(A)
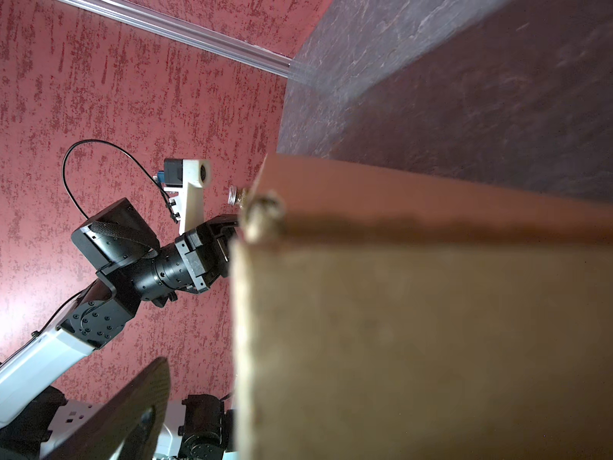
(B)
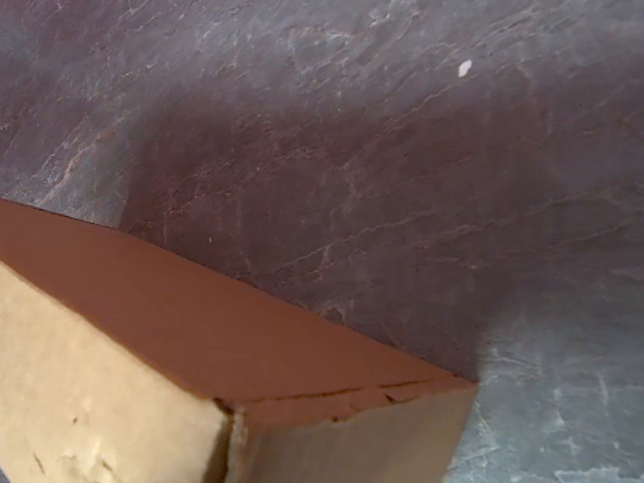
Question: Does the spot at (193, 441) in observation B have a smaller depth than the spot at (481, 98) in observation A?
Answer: yes

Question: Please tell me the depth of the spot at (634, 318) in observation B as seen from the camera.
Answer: around 19.6cm

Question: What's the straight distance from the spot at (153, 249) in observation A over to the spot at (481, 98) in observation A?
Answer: around 35.0cm

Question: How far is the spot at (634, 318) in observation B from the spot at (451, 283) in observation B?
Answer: around 6.7cm

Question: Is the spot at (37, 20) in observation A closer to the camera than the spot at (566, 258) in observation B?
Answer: no

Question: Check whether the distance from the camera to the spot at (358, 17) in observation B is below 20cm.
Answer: no

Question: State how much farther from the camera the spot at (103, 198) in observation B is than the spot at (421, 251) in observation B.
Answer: around 14.3cm

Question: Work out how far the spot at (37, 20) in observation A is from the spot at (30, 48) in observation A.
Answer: around 6.1cm

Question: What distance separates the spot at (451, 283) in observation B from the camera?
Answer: around 23.0cm

